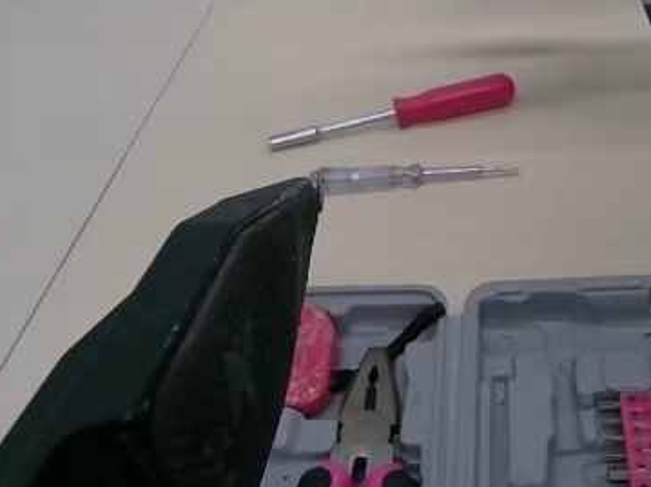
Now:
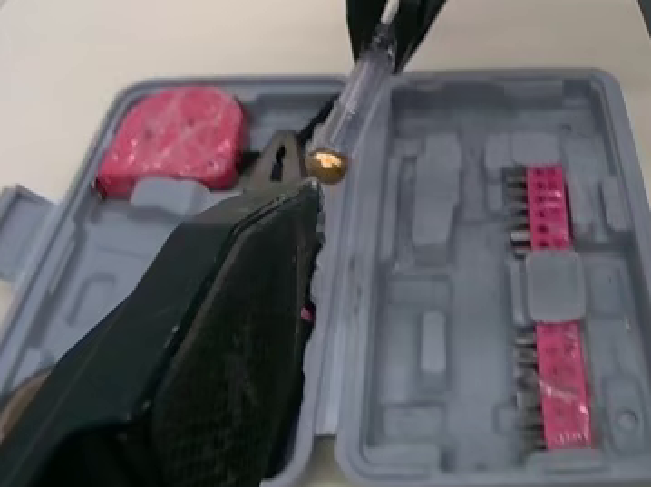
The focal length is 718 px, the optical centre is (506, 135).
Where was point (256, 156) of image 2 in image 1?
[349, 377]
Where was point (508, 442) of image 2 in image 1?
out of view
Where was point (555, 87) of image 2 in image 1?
[641, 296]
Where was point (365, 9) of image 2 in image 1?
moved
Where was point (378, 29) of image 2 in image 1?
moved
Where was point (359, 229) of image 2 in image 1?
[457, 468]
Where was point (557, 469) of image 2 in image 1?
out of view
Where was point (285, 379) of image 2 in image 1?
on the gripper
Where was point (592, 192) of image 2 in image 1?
out of view
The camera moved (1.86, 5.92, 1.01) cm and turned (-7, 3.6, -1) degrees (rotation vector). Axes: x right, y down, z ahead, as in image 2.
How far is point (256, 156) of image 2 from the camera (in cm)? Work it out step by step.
Same point in image 1: (349, 377)
Lens distortion: small
With the camera's turn undone = (349, 377) rotated by (7, -3.6, 1) degrees = (304, 283)
Shift in y = 283 - 156 = 127 px
Pixels from centre = 283 - 135 = 148 px
Depth = (focal length * move down - pixels from centre * move ahead) / shift = (718 * 5.92 - 148 * 1.01) / 127 = (4250.56 - 149.48) / 127 = 4101.08 / 127 = 32.3 cm
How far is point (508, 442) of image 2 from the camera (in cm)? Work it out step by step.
Same point in image 1: out of view, so can't triangulate
Depth: about 23.9 cm
